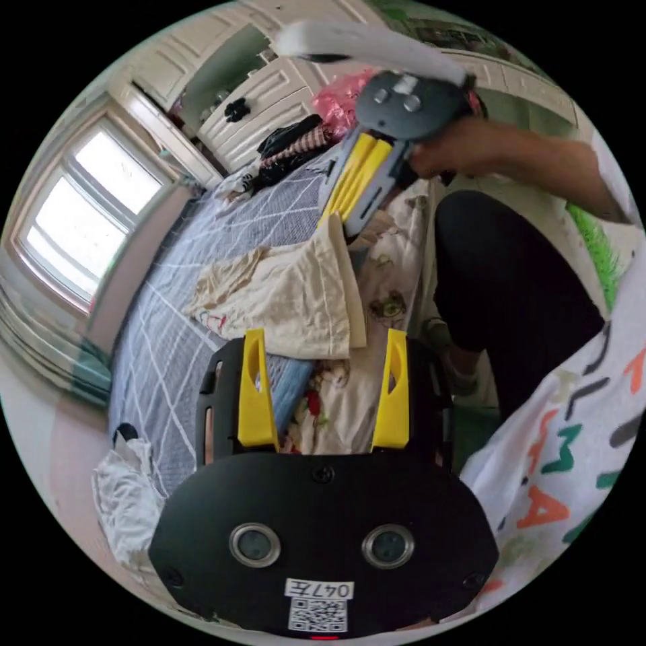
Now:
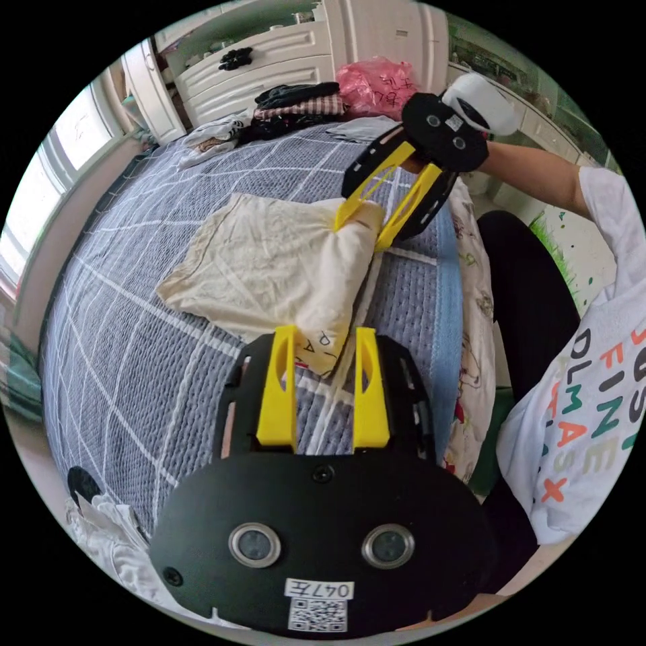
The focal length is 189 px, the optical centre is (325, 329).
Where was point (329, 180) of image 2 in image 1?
[290, 220]
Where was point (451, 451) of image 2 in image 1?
[301, 436]
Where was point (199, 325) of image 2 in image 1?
[205, 332]
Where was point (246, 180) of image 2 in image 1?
[247, 230]
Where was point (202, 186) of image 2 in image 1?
[225, 236]
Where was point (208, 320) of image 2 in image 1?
[209, 329]
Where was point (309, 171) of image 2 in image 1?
[282, 216]
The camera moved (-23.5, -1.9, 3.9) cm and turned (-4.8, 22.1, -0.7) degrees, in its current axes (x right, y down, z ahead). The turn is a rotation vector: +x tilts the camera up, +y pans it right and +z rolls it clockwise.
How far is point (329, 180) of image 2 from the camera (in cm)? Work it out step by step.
In image 1: (290, 220)
Lens distortion: too large to triangulate
Depth ≈ 29.1 cm
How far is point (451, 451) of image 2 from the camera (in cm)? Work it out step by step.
In image 1: (301, 436)
Lens distortion: too large to triangulate
Depth ≈ 14.5 cm
